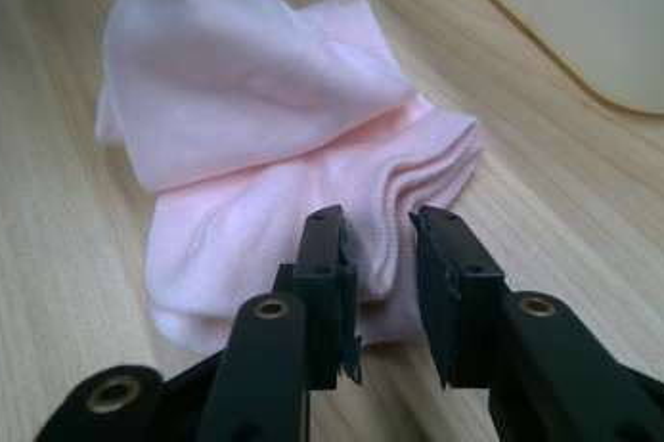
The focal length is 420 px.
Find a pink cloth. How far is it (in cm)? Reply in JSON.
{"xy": [270, 121], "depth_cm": 9.9}
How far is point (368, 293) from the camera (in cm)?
8.9
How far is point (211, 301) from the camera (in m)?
0.087
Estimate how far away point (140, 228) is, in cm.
12.3
